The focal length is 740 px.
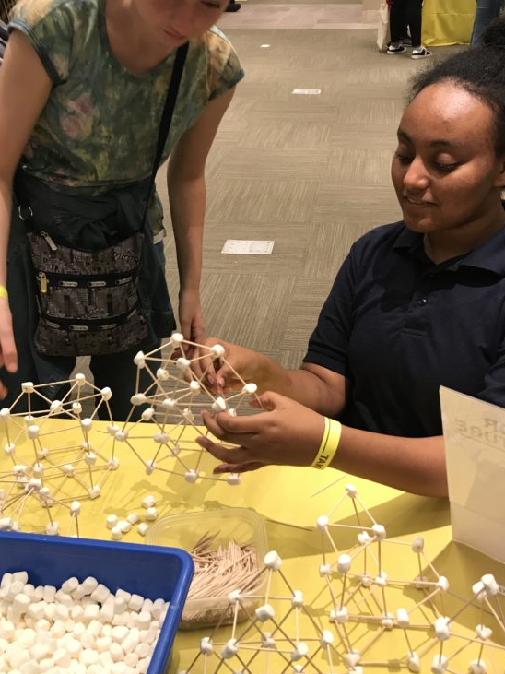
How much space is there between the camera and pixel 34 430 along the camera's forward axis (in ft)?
3.30

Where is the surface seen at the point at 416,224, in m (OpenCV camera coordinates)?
(0.26, -0.18, 1.15)

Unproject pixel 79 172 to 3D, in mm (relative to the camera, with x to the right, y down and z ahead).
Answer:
(-312, -298, 1341)

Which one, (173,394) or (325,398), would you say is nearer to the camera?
(173,394)

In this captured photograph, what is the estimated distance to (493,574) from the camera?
0.91 m

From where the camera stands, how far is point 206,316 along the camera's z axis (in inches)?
115

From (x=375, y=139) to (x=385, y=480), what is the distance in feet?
13.0

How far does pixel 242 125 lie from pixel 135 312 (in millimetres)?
3706

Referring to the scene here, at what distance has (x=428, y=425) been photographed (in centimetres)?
123

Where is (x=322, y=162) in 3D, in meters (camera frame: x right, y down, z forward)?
(0.41, -1.04, 4.34)

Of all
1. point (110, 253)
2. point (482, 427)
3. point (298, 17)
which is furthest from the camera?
point (298, 17)

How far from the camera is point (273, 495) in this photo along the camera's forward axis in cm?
106

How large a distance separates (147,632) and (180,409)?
0.36 meters

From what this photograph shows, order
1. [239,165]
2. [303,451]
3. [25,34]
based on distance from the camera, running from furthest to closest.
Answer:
[239,165], [25,34], [303,451]

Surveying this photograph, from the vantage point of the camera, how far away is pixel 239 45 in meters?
7.18

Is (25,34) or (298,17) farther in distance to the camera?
(298,17)

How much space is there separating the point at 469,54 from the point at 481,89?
140 mm

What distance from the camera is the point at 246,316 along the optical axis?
2.91m

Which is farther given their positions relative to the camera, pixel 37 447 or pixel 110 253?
pixel 110 253

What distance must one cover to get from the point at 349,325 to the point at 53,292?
0.59 metres

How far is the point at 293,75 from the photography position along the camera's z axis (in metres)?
6.11

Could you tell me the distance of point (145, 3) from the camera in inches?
43.3

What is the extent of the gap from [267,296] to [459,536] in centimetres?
215
